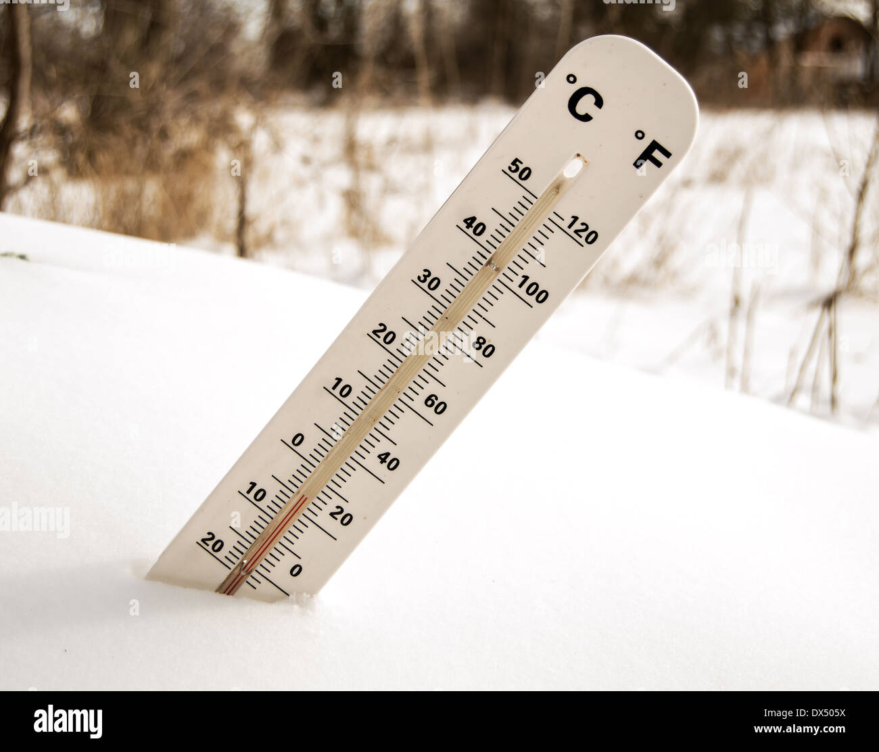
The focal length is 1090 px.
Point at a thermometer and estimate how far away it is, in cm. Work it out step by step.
Location: (443, 326)
Edge pixels: (214, 590), (662, 62)
Apparent span = √((662 - 214)² + (590 - 62)²) = 692 px
Physical span ≈ 16.5 cm
Distance from the camera = focal length × physical span / apparent span = 1090 × 16.5 / 692 = 26.0 cm
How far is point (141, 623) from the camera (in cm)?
26.2
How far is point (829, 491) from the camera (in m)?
0.317
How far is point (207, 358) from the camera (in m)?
0.325
